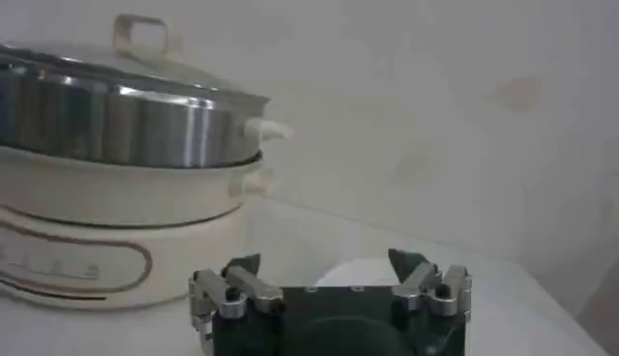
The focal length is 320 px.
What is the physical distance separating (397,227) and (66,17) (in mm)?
873

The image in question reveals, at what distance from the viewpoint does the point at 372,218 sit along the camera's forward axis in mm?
673

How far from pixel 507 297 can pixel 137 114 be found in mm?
552

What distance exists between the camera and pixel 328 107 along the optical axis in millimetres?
641

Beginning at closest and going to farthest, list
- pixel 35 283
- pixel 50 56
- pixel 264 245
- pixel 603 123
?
pixel 50 56
pixel 35 283
pixel 264 245
pixel 603 123

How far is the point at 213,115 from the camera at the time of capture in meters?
0.287

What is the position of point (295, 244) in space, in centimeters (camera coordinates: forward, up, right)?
(52.0, -10.1, -2.7)

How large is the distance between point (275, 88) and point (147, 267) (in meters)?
0.470

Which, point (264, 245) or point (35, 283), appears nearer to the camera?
point (35, 283)

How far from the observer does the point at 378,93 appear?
0.616 meters

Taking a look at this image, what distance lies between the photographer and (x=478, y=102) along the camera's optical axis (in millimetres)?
585

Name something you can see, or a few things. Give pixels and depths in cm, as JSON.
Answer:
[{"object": "steel wall", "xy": [126, 115], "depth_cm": 24.8}]

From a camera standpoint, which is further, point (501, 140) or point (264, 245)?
point (501, 140)

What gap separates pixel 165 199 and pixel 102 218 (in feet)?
0.172

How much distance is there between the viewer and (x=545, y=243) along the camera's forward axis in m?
0.620

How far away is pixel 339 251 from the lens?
0.527m

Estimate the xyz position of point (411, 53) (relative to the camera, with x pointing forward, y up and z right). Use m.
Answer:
(0.588, 0.241, 0.187)

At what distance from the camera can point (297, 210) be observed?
2.197 ft
